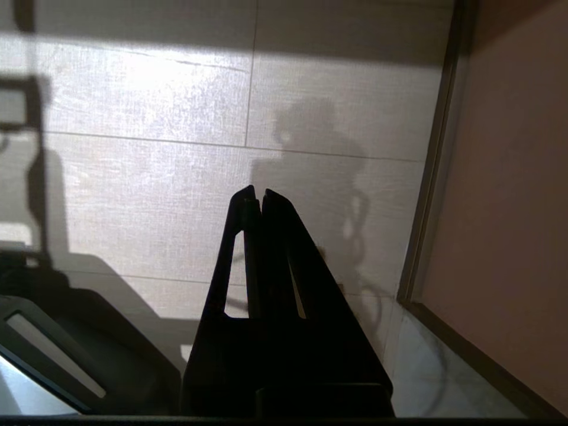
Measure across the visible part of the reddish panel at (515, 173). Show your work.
Actual size ~ 34.0 cm
Edges: (515, 25), (515, 376)
Size in pixels = 376 - 25 = 351 px
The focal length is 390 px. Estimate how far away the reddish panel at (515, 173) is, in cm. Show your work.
Distance from the camera = focal length * actual size / size in pixels = 390 * 34.0 / 351 = 37.8 cm
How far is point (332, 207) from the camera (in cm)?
53.2
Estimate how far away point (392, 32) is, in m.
0.491
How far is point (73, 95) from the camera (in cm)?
50.8
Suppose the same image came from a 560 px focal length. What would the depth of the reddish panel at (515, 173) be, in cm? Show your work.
Distance from the camera = focal length * actual size / size in pixels = 560 * 34.0 / 351 = 54.2 cm
